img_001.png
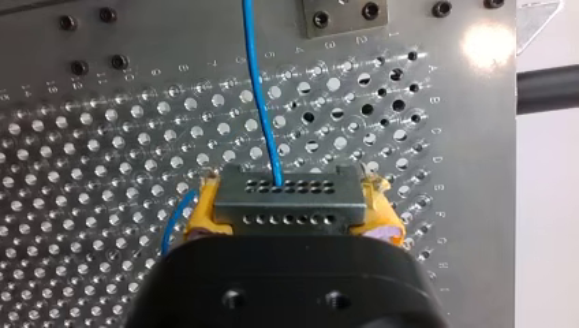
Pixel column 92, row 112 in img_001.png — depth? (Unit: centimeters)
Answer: Close to 32.4 cm.
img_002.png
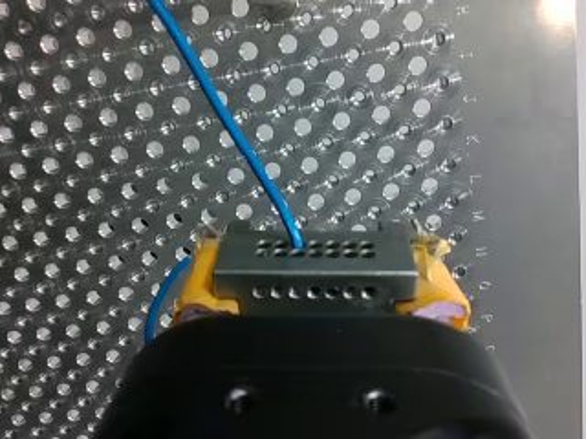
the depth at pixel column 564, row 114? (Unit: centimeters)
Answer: It's roughly 28.9 cm from the lens.
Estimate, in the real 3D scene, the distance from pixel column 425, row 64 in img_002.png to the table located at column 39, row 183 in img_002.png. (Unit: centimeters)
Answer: Somewhere around 23.8 cm.
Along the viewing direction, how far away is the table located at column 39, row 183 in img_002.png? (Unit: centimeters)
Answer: Approximately 34.4 cm.
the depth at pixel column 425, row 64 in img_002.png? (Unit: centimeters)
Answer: That's 29.1 cm.
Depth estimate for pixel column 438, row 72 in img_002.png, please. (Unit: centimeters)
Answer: Roughly 29.1 cm.
